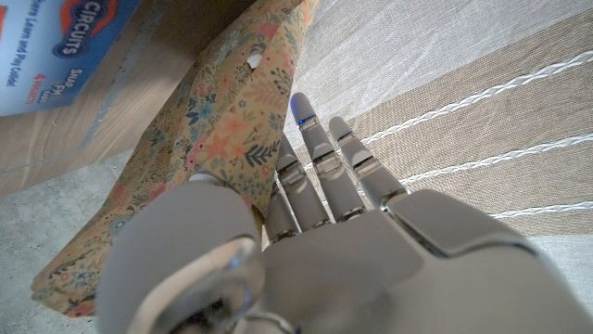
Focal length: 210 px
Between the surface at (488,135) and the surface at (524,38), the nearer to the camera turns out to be the surface at (524,38).
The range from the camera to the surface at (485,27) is 12.0 in.
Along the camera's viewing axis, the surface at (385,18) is 13.8 in out.
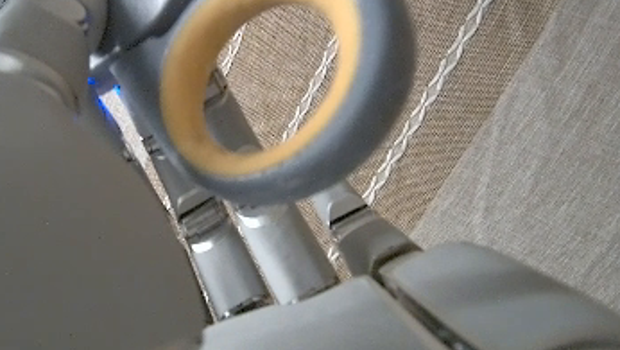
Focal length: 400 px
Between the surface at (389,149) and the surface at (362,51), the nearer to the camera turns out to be the surface at (362,51).
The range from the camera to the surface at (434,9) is 17.6 in.
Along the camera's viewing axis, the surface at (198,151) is 3.2 in out.
